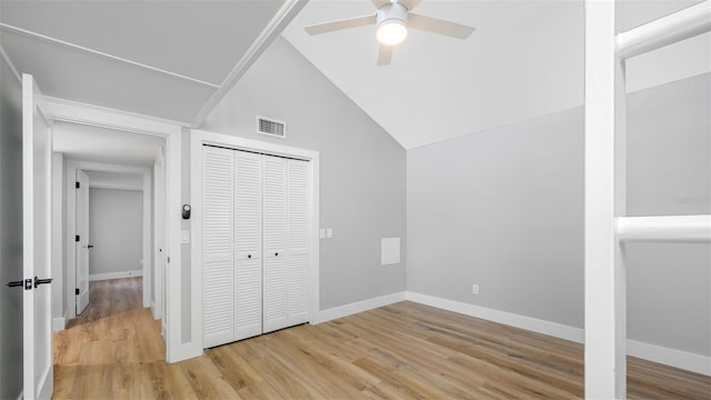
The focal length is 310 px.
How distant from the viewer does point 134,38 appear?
4.98 ft

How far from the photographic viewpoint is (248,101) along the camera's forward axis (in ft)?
11.3

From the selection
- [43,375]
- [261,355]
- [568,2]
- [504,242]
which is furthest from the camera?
[504,242]

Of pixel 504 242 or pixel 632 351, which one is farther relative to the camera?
pixel 504 242

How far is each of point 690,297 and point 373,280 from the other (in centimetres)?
319

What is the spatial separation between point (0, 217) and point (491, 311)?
4.45m

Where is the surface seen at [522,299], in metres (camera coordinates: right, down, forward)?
(1.93, 1.15, 3.61)

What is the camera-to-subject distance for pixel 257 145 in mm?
3467

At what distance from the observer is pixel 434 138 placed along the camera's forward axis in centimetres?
452

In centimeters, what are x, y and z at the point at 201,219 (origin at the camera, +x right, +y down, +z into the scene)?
(-152, 19, 309)

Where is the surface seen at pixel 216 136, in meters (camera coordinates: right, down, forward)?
(-1.42, -0.65, 3.18)

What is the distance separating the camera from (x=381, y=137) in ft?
15.6

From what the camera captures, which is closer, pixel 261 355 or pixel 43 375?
pixel 43 375

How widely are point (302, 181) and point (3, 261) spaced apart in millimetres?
2595

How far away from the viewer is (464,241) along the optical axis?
421 cm

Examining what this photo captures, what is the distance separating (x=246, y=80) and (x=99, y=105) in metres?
1.39

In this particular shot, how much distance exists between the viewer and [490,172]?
396 centimetres

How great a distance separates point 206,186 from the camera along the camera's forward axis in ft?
10.3

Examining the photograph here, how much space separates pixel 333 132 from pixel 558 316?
3.36 metres

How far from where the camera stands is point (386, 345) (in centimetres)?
321

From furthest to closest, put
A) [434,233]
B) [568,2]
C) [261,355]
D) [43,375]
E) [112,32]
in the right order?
[434,233] → [261,355] → [568,2] → [43,375] → [112,32]

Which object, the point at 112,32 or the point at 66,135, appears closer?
the point at 112,32

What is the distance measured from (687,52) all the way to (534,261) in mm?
2225
